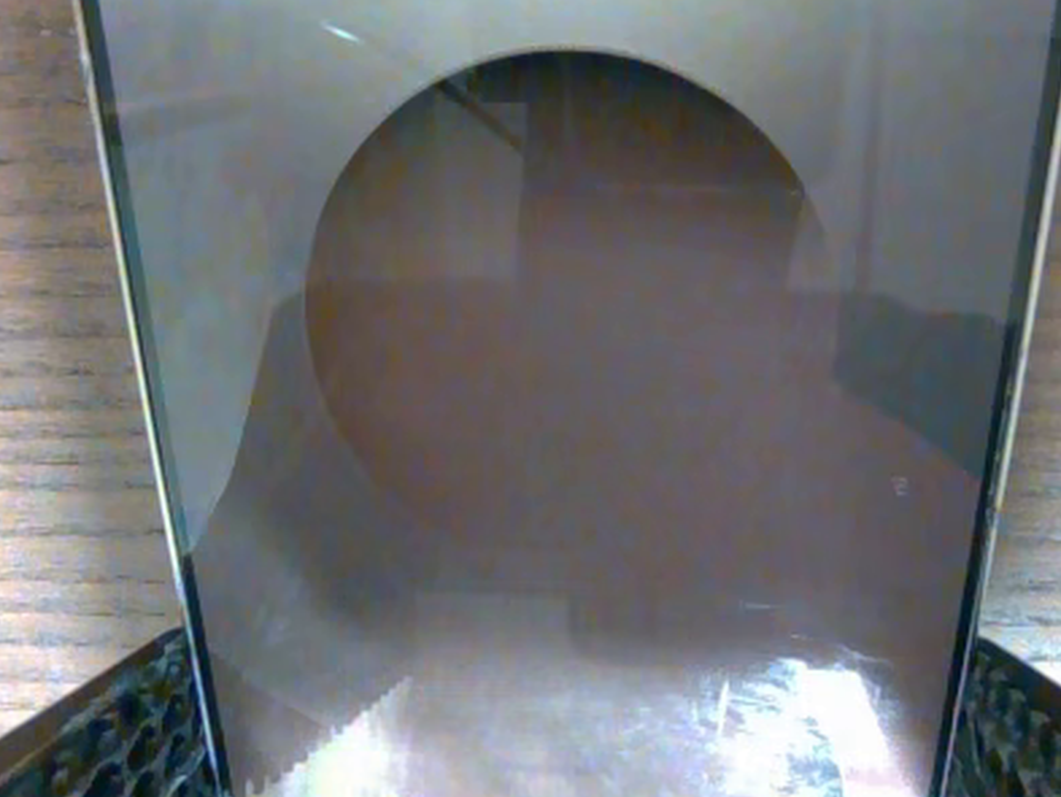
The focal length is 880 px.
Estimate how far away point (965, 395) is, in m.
0.079
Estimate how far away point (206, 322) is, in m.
0.076
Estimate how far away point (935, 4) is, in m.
0.068
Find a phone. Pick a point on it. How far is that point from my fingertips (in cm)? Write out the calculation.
Where the fingertips would meet: at (594, 684), depth ≈ 9.5 cm
Phone: at (581, 158), depth ≈ 7.2 cm
Forward = object depth − fingertip depth = 7.2 − 9.5 = -2.3 cm
Right of the fingertips ≈ -0.1 cm
Down from the fingertips ≈ -5.1 cm
Total distance = √(forward² + right² + down²) = √((-2.3)² + (-0.1)² + (-5.1)²) = 5.6 cm
